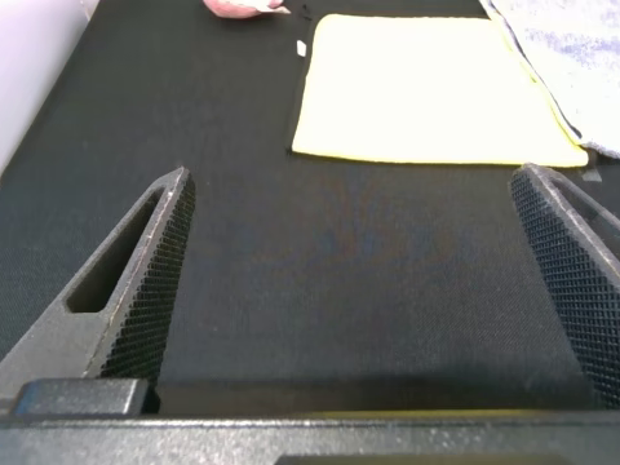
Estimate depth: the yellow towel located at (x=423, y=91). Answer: I'd estimate 48.3 cm.
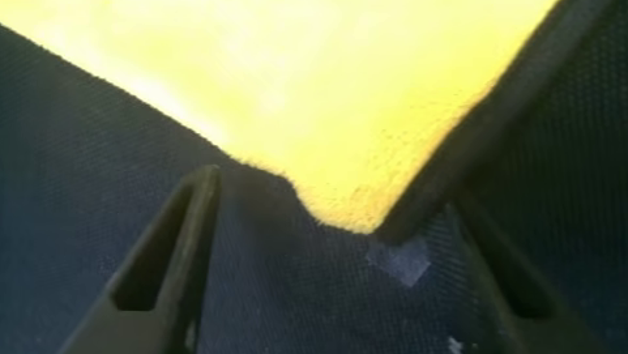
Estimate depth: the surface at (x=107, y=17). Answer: I'd estimate 12.1 cm.
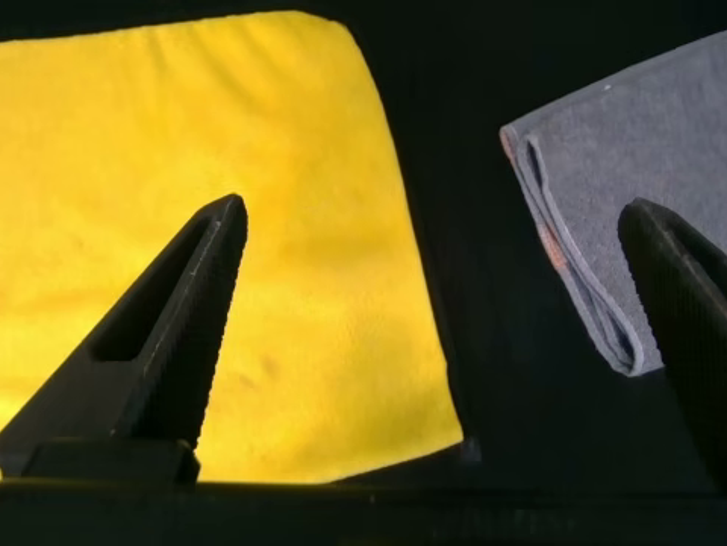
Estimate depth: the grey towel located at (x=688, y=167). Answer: I'd estimate 32.1 cm.
